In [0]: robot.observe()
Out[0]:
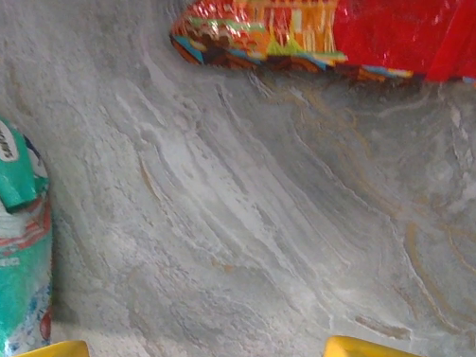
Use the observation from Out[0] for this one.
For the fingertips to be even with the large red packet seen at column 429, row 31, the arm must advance 66 millimetres.
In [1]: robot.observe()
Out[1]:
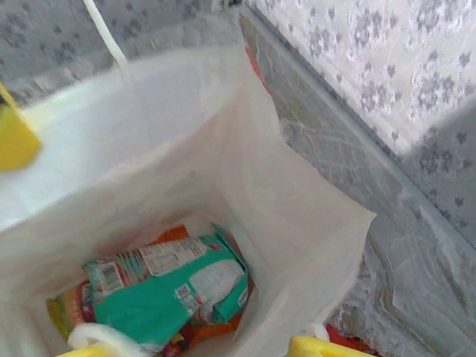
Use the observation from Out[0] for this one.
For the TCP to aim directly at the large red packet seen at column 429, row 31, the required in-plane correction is 74 millimetres to the right and 75 millimetres up.
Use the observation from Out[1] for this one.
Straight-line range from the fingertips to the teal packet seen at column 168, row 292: 239 millimetres.
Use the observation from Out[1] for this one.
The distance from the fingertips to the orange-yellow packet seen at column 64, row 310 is 305 millimetres.
